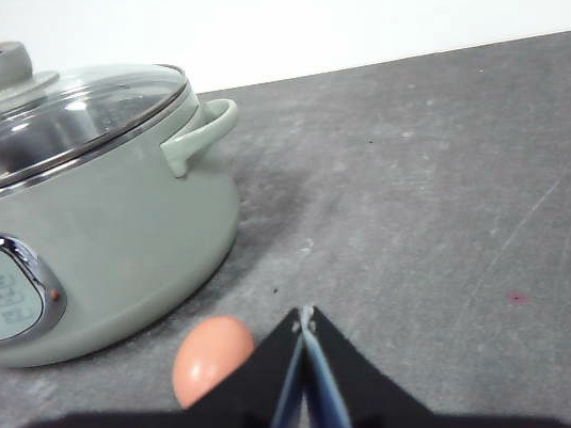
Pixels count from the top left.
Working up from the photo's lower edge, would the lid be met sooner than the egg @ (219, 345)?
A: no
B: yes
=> A
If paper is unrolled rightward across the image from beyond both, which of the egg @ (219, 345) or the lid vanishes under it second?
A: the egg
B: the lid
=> A
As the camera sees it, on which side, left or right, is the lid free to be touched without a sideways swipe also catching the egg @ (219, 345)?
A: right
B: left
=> B
